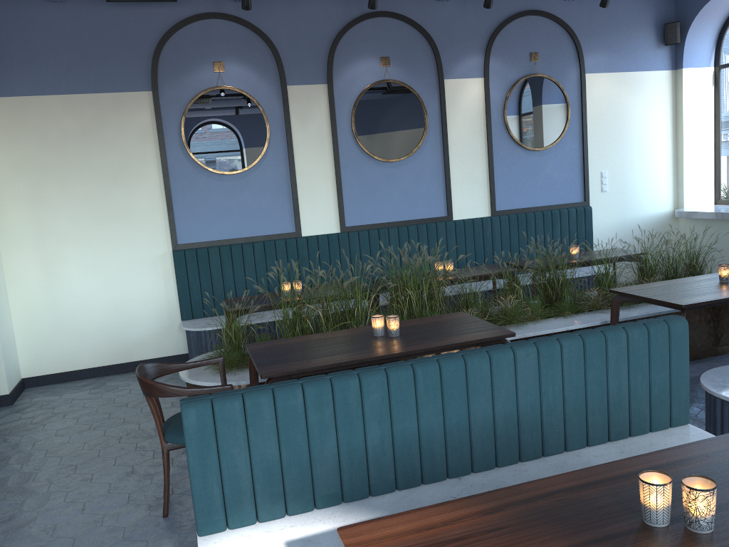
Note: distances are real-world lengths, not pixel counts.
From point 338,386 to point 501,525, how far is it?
88cm

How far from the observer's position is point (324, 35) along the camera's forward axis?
6.42 metres

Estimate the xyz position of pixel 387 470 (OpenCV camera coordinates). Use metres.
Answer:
(0.09, 0.77, 2.47)

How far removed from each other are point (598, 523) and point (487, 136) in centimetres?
590

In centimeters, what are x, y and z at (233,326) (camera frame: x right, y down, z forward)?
(-91, 37, 438)

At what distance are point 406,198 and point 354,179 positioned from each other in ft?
2.04

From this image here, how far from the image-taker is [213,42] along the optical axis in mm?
6118

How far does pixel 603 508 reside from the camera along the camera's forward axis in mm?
1691

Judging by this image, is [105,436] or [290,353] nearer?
[290,353]

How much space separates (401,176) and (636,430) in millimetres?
4464

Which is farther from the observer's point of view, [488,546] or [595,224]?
[595,224]

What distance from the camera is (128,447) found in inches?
171

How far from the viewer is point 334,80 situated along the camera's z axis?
21.3ft

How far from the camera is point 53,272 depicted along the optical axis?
5.94 meters

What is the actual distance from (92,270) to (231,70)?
2.35 metres

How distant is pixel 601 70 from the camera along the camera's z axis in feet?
24.3

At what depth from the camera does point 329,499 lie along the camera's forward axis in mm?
2411

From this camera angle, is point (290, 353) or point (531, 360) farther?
point (290, 353)

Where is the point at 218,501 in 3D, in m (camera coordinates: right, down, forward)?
(-0.53, 0.83, 2.29)

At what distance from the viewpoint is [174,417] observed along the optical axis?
348 centimetres

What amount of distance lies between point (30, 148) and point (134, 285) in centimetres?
155

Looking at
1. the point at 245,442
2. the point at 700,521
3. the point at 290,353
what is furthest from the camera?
the point at 290,353

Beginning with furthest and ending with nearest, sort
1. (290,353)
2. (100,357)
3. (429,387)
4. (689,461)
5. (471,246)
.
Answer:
(471,246) > (100,357) > (290,353) > (429,387) > (689,461)
